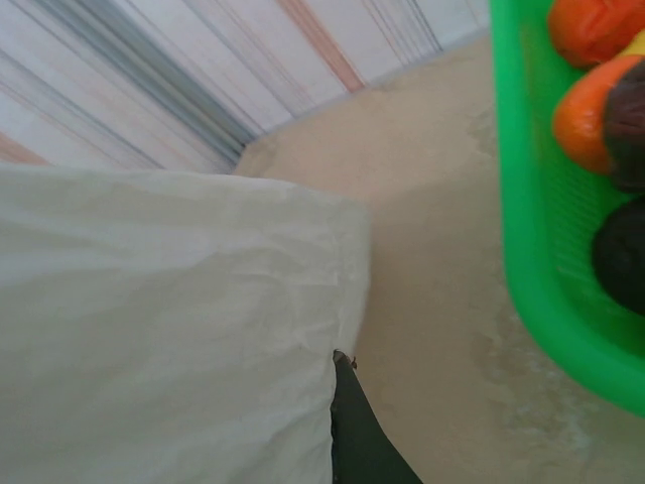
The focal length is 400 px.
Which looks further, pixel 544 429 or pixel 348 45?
pixel 348 45

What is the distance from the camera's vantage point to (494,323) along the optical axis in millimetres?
261

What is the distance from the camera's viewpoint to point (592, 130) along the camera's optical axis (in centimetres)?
19.9

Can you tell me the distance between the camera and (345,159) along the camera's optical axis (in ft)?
1.62

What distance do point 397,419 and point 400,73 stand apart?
42.5cm

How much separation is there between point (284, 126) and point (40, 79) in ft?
1.23

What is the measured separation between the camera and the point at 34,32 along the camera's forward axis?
0.58 m

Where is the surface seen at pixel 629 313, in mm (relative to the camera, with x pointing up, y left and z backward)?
(-34, -144, -184)

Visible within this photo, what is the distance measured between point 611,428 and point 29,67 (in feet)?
2.50

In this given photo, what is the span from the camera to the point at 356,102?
55.9 cm

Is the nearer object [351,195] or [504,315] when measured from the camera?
[504,315]

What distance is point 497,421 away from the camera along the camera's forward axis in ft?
0.75

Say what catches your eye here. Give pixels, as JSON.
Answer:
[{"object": "film", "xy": [161, 323]}]

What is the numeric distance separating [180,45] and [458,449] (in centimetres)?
68.1

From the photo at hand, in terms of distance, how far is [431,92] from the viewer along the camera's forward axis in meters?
0.45

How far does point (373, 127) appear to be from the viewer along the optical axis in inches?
19.30

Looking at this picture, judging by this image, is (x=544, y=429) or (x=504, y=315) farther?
(x=504, y=315)

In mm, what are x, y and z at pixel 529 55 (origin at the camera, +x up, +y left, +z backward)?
(119, -136, -255)
